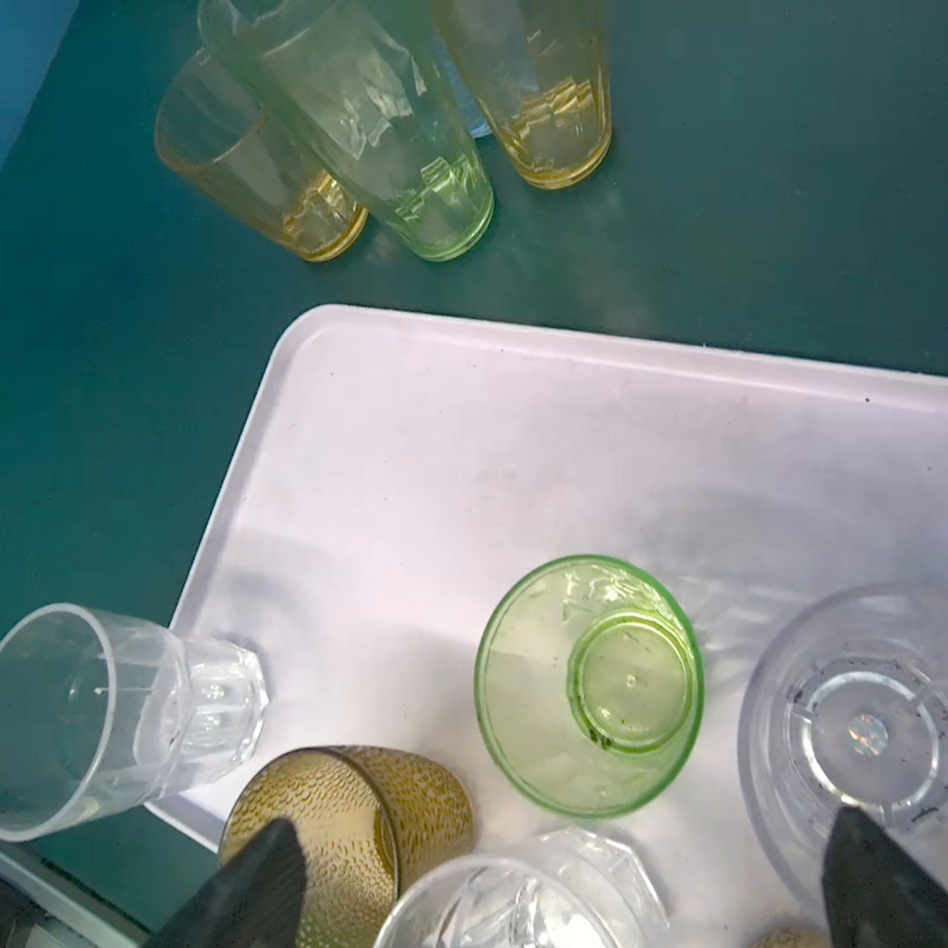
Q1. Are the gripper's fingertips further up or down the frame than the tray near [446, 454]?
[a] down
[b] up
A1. [a] down

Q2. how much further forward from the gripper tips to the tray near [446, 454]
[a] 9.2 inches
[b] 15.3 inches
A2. [a] 9.2 inches

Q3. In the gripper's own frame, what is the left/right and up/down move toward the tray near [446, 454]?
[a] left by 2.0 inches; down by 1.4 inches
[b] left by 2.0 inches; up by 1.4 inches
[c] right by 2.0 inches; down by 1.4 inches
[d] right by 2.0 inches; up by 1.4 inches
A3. [a] left by 2.0 inches; down by 1.4 inches

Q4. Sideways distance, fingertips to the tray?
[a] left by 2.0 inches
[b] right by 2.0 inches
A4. [a] left by 2.0 inches

